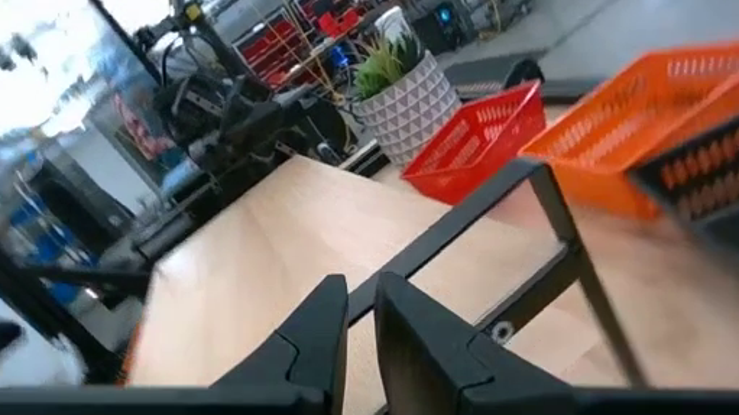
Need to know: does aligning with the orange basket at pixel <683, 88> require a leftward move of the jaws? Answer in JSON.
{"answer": false}
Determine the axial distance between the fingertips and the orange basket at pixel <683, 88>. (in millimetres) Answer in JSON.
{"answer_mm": 319}
